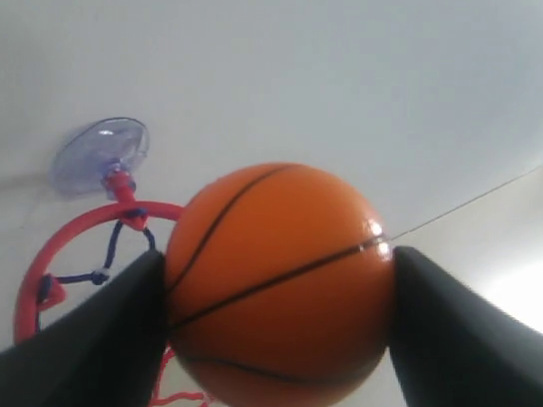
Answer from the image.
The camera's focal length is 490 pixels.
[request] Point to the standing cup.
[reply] The camera can't see the standing cup from here.
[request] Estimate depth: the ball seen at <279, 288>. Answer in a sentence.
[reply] Along the camera's viewing axis, the ball seen at <279, 288> is 10.1 cm out.
